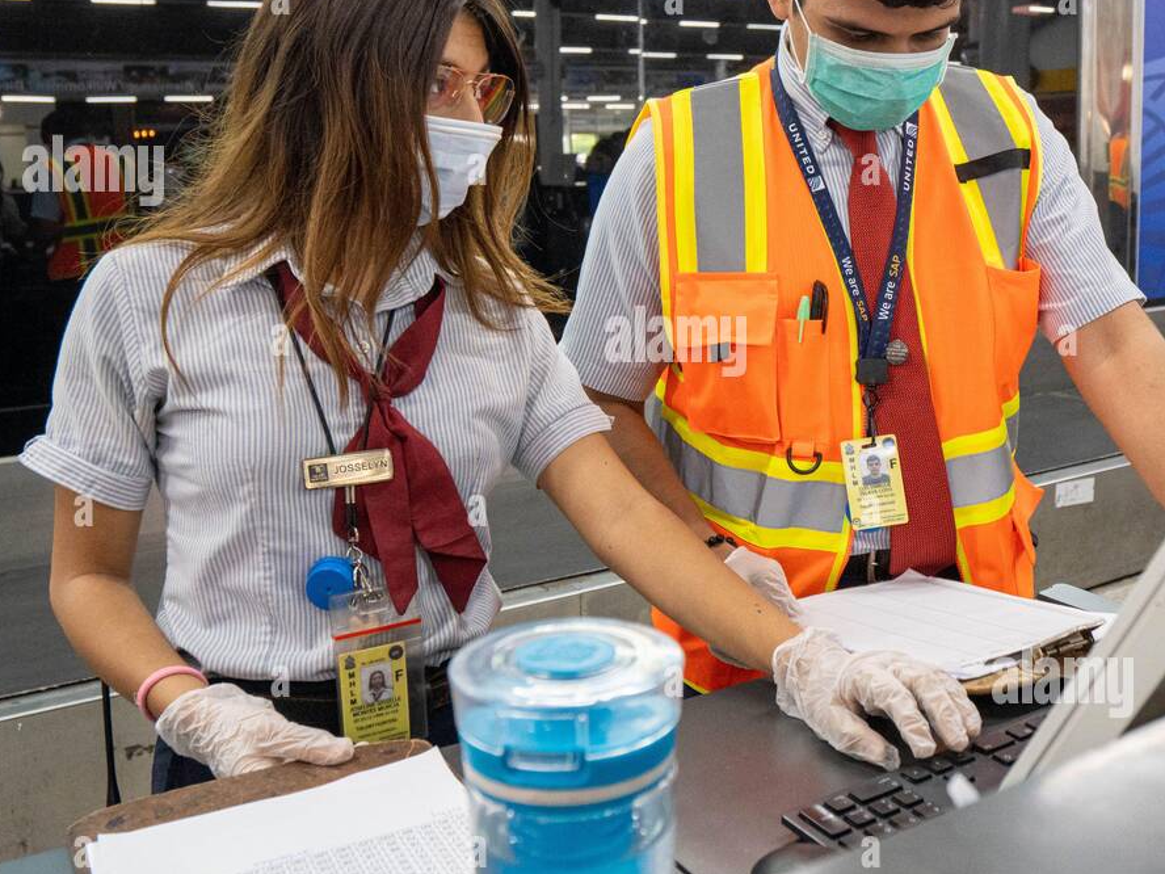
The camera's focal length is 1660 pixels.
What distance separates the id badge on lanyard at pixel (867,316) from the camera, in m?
1.54

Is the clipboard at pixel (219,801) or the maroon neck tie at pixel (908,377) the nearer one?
clipboard

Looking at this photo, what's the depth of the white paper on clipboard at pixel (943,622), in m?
1.38

